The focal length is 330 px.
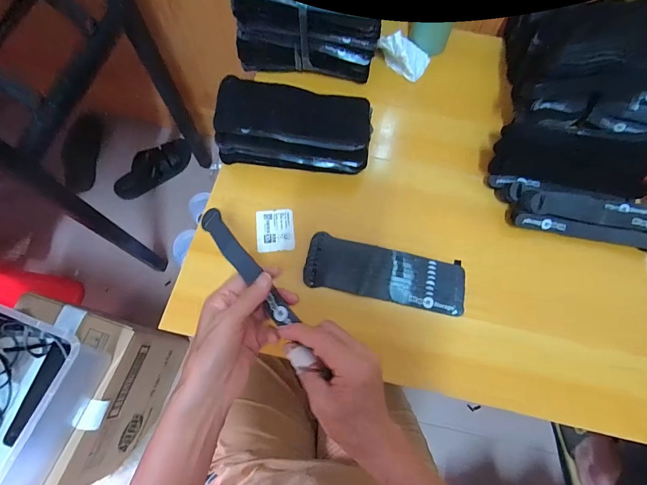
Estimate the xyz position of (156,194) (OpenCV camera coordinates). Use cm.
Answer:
(-51.6, -14.7, 103.3)

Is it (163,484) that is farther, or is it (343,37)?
(343,37)

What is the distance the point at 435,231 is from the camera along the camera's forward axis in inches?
18.34

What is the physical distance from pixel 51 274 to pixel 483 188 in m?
1.07

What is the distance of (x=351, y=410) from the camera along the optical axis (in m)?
0.26

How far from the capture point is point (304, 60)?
1.654 feet

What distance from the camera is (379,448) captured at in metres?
0.27

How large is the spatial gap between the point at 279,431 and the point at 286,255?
26.0 cm

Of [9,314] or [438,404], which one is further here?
[438,404]

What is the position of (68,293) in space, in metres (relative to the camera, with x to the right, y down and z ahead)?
(-0.688, 0.138, 0.902)

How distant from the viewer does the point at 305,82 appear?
0.53 m

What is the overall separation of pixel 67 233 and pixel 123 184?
0.677ft

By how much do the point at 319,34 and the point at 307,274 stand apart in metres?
0.34

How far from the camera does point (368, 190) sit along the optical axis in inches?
19.25

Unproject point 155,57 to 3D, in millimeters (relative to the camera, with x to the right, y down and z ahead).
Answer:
(-359, -397, 717)

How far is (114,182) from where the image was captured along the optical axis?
100.6 centimetres

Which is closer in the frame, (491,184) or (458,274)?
(458,274)

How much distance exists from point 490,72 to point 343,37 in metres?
0.26

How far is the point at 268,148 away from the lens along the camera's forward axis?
450mm

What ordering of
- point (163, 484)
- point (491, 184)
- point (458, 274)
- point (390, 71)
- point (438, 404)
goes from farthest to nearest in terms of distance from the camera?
point (438, 404) → point (390, 71) → point (491, 184) → point (458, 274) → point (163, 484)

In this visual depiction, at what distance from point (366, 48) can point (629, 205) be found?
418 millimetres

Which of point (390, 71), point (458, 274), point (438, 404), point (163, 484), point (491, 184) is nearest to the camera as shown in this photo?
point (163, 484)

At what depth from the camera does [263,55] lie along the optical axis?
51.6cm
